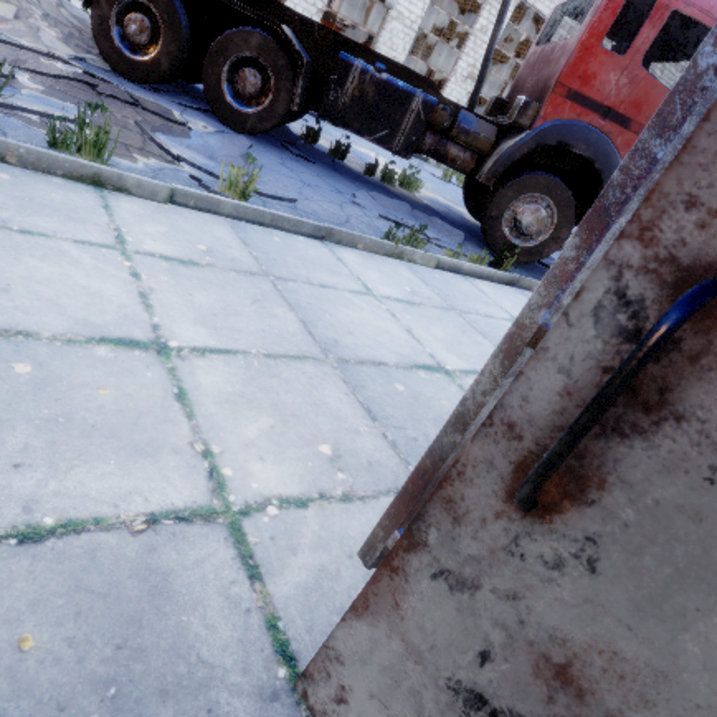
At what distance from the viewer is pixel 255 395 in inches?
98.2

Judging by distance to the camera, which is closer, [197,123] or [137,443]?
[137,443]

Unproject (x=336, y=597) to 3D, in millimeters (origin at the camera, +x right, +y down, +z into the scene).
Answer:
(-80, 803, 1746)

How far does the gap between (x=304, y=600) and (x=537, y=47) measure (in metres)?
9.51

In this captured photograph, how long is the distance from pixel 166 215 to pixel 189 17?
4.88 meters

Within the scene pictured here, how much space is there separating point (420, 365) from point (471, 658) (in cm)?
271

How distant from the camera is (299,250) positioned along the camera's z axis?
14.9 feet

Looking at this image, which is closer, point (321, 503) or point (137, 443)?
point (137, 443)

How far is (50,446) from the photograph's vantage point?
1724 mm

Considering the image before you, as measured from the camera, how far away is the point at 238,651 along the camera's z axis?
1.44 m

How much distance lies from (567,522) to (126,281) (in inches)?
104

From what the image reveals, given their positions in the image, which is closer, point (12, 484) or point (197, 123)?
point (12, 484)

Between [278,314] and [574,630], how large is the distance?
8.90ft

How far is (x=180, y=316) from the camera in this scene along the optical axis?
279 cm

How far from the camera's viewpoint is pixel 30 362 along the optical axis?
6.59 feet

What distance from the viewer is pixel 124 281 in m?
2.84

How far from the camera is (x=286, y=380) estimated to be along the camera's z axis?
8.94ft

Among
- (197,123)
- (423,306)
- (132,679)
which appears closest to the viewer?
(132,679)

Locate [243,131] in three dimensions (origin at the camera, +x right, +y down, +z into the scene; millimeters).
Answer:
(-1635, -3173, 7431)

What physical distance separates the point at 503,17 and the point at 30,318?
8.06 m

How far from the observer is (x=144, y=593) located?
1.45 meters

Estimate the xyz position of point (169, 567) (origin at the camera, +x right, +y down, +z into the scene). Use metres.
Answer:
(-0.58, 0.64, 1.56)

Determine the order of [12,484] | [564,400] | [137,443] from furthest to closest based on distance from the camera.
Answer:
[137,443]
[12,484]
[564,400]
